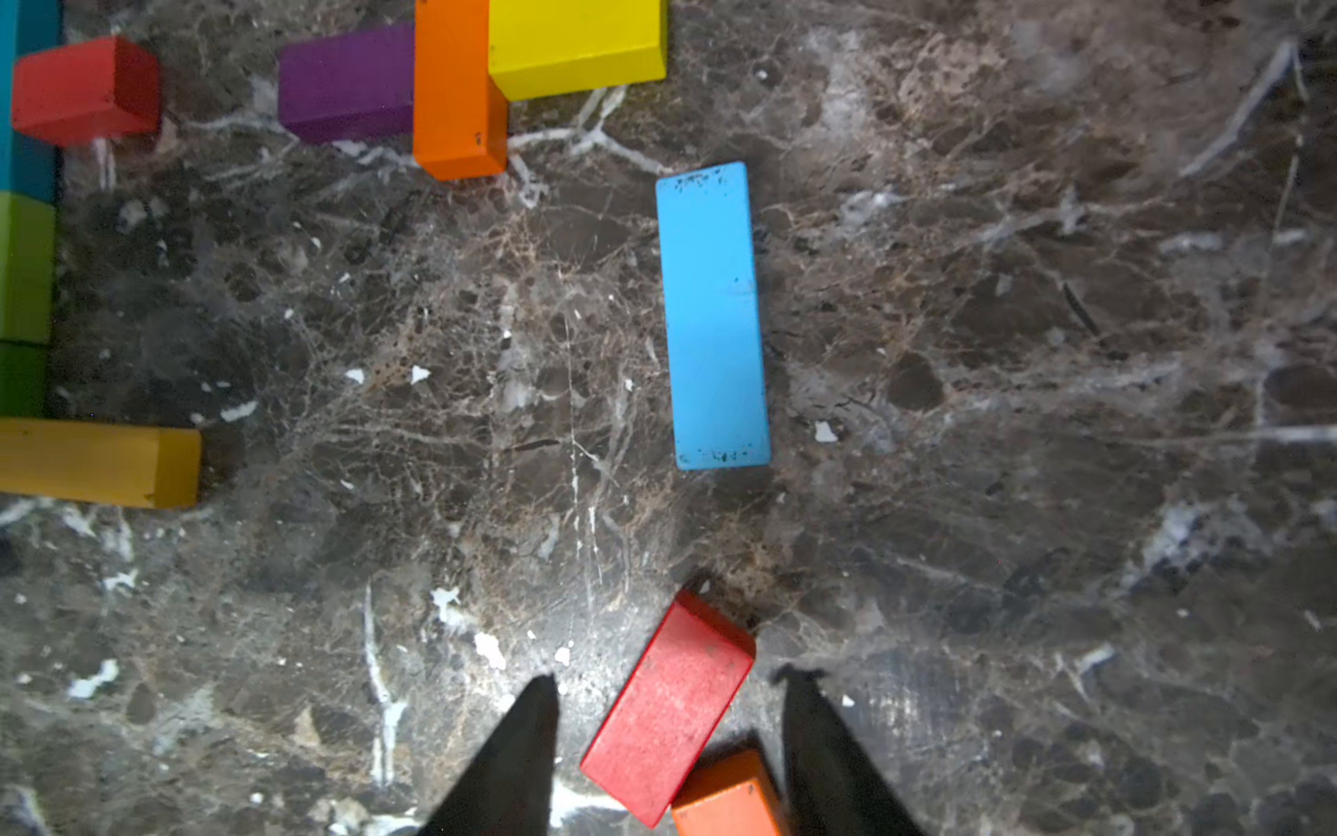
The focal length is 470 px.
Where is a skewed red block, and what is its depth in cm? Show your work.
Pixel: (669, 706)
Edge pixels: (625, 684), (711, 735)
Span in the image = sqrt((711 - 625)**2 + (735 - 684)**2) = 100 px
Real span ~ 2.9 cm
Depth = focal length * real span / span in the image = 470 * 2.9 / 100 = 13.6 cm
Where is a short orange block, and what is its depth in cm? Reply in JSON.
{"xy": [727, 796], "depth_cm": 14.0}
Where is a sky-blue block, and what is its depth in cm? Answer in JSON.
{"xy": [713, 318], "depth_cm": 14.4}
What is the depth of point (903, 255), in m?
0.15
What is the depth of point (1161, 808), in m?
0.13
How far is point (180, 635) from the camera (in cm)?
19.9
